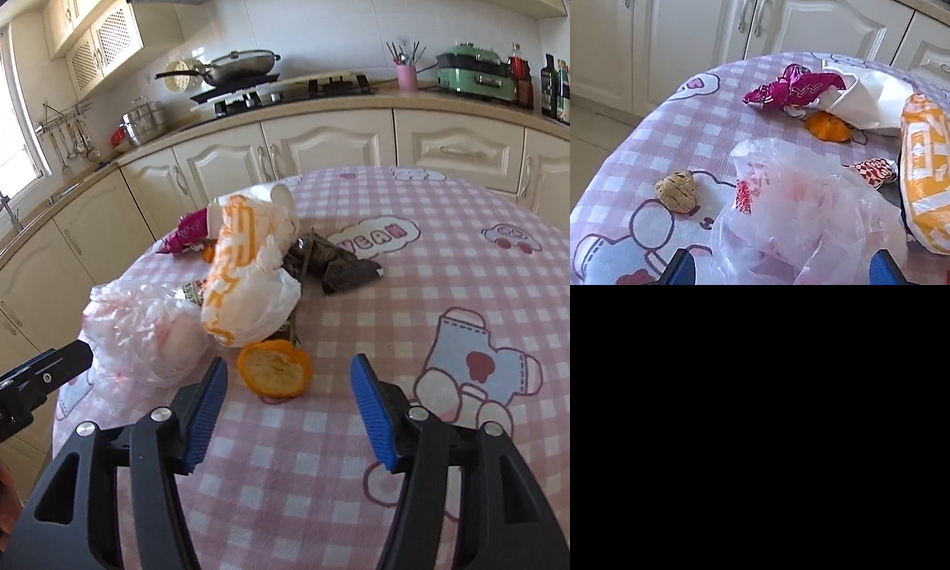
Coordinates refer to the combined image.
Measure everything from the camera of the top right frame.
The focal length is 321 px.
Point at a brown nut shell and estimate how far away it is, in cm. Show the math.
Pixel: (676, 191)
Endpoints: (675, 171), (678, 214)
Apparent size = √((678 - 675)² + (214 - 171)²) = 43 px
Actual size ≈ 2.4 cm
Distance = focal length × actual size / apparent size = 321 × 2.4 / 43 = 17.9 cm
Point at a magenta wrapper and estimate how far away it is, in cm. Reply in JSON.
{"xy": [792, 90], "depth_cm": 24.8}
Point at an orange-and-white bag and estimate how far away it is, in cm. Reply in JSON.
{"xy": [936, 173], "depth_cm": 18.9}
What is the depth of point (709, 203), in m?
0.188
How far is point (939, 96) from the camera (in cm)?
40.5
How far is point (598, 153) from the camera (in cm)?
105.9
